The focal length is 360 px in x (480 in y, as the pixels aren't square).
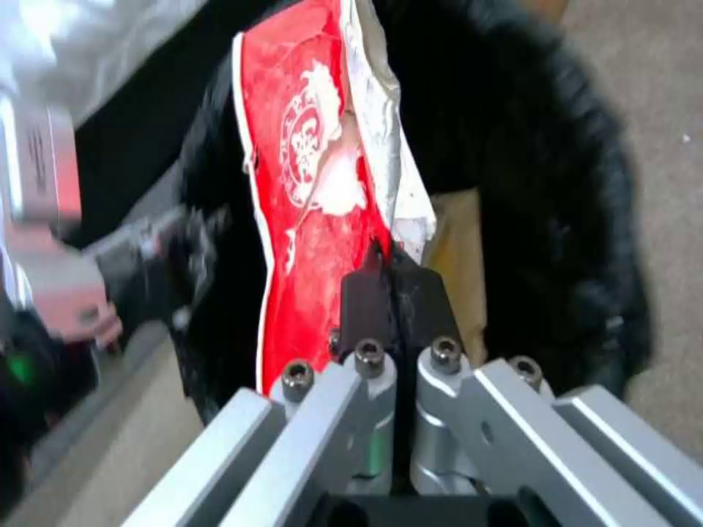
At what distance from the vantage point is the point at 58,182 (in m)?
0.169

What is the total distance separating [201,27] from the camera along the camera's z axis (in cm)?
61.0

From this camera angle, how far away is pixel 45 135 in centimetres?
16.6

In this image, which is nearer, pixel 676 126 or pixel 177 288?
pixel 177 288

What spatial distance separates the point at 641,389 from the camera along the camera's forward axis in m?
0.425

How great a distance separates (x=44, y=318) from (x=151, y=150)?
1.752 feet

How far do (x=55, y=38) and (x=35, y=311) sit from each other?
0.451 meters

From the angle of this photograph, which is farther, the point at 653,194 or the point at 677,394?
the point at 653,194

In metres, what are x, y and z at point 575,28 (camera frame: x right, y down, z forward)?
(0.480, -0.383, 0.758)

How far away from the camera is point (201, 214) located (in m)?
0.237

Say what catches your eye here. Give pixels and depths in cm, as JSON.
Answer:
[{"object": "wrapper", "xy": [315, 189], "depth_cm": 15.5}]

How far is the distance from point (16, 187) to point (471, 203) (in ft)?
1.026

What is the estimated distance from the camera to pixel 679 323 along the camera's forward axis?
1.460 ft

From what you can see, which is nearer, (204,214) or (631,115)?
(204,214)

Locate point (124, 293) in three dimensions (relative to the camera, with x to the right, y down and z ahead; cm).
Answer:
(-11.3, 1.1, 17.5)

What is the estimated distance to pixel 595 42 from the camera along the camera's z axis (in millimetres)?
717

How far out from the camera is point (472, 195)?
0.332 meters

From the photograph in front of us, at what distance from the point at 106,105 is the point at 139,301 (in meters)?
0.475
